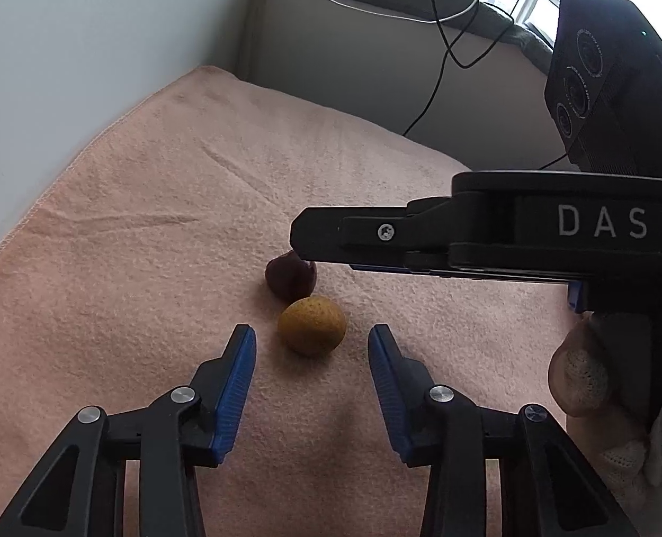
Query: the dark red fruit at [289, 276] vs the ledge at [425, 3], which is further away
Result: The ledge.
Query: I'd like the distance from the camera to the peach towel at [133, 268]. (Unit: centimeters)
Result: ~12.4 centimeters.
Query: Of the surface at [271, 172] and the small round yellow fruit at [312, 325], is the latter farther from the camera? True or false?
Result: False.
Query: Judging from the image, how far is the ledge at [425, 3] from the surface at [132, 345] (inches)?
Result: ~17.7 inches.
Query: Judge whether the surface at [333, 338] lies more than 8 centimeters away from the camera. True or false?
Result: True.
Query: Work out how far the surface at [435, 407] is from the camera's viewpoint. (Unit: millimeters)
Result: ~77 millimeters.
